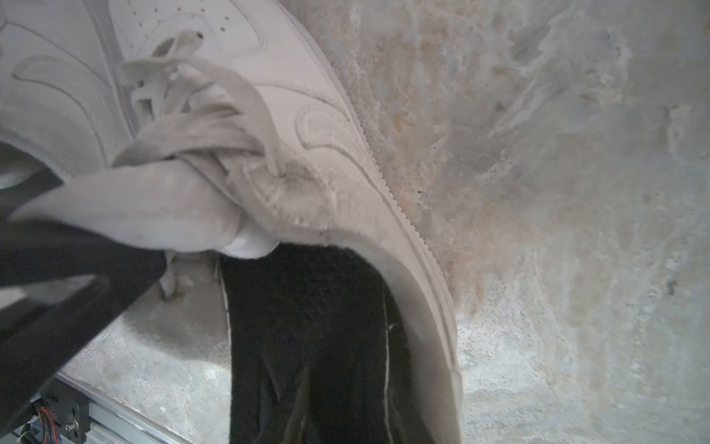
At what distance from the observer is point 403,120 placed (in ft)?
0.522

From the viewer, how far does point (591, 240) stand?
144mm

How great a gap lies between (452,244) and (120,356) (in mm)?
372

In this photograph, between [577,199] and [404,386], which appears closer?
[404,386]

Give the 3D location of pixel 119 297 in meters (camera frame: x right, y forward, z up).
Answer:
(-0.060, 0.066, -0.015)

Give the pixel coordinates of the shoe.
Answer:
[337, 154]

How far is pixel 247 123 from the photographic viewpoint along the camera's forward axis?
7.6cm

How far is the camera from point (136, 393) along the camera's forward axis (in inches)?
11.44

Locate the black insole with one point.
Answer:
[307,315]

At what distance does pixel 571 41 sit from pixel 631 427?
217 mm

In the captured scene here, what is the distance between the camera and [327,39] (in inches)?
6.38

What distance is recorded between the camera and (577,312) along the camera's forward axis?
152 mm

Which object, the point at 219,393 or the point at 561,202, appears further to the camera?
the point at 219,393

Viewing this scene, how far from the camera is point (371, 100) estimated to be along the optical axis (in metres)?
0.162

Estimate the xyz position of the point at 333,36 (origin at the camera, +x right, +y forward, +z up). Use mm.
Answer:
(-7, 161, 120)

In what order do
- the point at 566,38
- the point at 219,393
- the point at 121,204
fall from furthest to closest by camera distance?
the point at 219,393 → the point at 566,38 → the point at 121,204

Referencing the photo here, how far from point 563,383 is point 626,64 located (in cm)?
17.4

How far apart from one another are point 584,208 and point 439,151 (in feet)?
0.281

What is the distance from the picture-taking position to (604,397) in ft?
0.513
